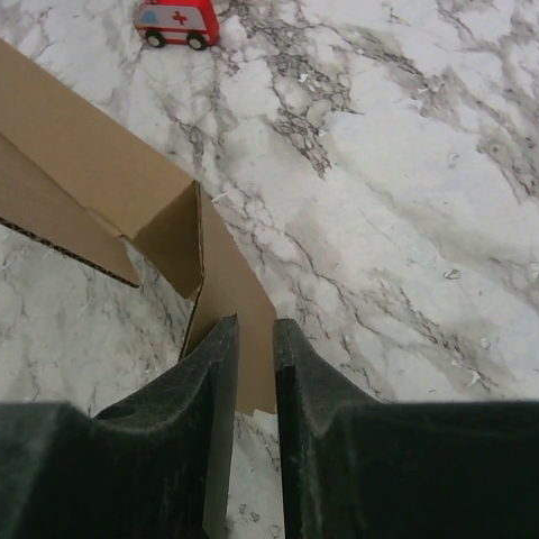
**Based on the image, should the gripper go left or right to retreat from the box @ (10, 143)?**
right

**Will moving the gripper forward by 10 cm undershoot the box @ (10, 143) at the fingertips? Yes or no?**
no

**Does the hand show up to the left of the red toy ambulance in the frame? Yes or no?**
no

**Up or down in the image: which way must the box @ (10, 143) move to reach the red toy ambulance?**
up

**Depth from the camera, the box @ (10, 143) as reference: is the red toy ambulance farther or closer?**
farther

